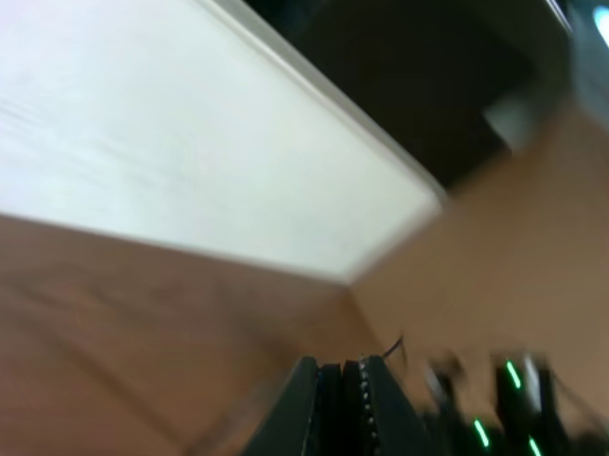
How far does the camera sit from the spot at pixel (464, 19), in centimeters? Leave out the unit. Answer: 86.2
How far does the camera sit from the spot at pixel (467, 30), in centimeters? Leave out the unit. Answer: 87.0
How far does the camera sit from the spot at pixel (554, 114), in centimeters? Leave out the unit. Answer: 104.0
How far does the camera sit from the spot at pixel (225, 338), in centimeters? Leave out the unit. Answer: 73.3
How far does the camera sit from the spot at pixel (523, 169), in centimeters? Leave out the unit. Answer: 106.0
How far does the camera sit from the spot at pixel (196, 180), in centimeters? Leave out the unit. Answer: 67.5
